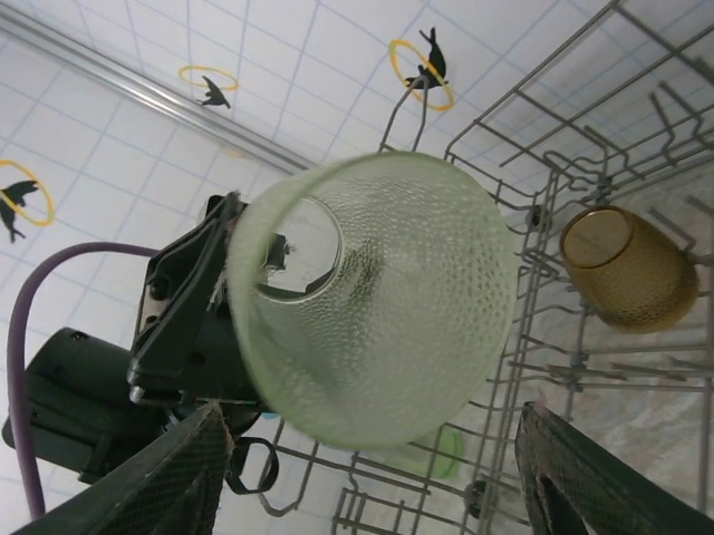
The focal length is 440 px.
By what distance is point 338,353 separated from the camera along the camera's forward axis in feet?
0.51

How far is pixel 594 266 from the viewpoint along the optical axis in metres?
0.28

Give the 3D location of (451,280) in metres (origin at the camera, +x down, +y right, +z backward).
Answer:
(0.004, 0.031, -0.149)

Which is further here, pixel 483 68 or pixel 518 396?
pixel 518 396

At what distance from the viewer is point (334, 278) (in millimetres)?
179

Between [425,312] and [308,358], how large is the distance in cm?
4.4

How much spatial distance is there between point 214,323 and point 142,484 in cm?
16.1

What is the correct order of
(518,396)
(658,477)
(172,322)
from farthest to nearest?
(518,396)
(658,477)
(172,322)

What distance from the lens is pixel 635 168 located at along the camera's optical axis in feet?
1.49

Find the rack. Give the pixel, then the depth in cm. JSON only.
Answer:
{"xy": [608, 146], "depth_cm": 46.4}

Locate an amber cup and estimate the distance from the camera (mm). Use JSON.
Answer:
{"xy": [627, 269], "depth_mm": 273}

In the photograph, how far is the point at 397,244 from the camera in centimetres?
16.1

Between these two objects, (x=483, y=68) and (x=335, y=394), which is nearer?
(x=335, y=394)

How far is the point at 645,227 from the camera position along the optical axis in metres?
0.28

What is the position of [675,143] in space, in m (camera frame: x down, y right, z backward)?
(-0.121, 0.304, -0.418)

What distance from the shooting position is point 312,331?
6.51 inches

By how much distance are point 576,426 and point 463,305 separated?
32.2 centimetres

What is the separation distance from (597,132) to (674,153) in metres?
0.08

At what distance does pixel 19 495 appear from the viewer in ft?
1.79
